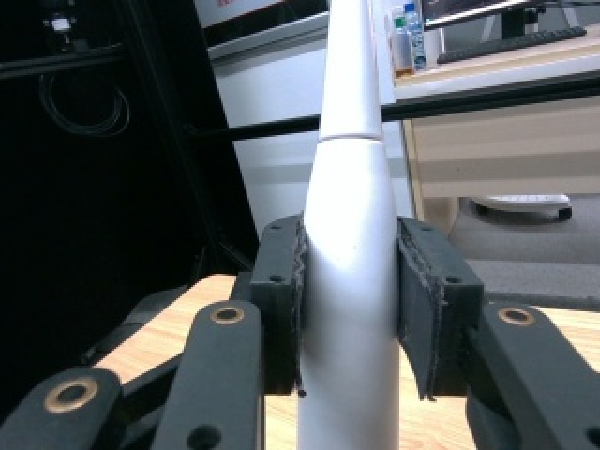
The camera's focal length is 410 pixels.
(1) From where the camera sits, does the spot at (332, 424) lie nearer than the spot at (81, 77)? Yes or no?
Solution: yes
(2) Not the pixel distance, the real one: how far is the white handle at (349, 282) from the spot at (338, 132), in centimeters?
Solution: about 3.7 centimeters
(3) Along the viewing direction, how far away is the spot at (171, 319), in centimeters?
Solution: about 54.7 centimeters
(4) I need to know which is nearer the camera, the white handle at (349, 282) or the spot at (255, 130).
Solution: the white handle at (349, 282)
(5) Estimate the camera's range to the spot at (53, 145). Measure in centimeters.
Solution: about 119.1 centimeters
(6) Say whether the spot at (338, 132) is located less than 7 centimeters from the camera that shot this. Yes or no?
Solution: no
